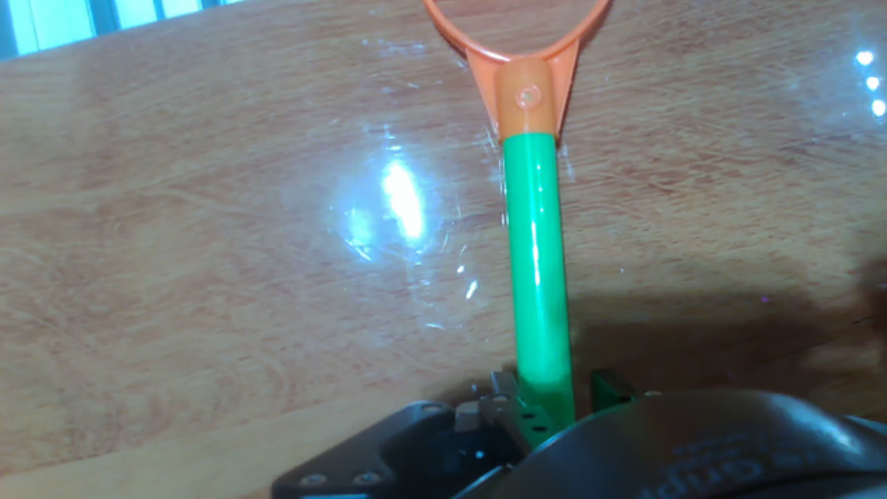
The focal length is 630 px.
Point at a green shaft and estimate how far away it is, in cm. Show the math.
Location: (531, 153)
Edges: (513, 282), (564, 278)
Span in the image = √((564 - 513)² + (282 - 278)²) = 51 px
Real span ≈ 1.7 cm
Distance from the camera = focal length · real span / span in the image = 630 · 1.7 / 51 = 21.0 cm
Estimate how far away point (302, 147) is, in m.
0.252
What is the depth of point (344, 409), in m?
0.250
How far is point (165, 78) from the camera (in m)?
0.254
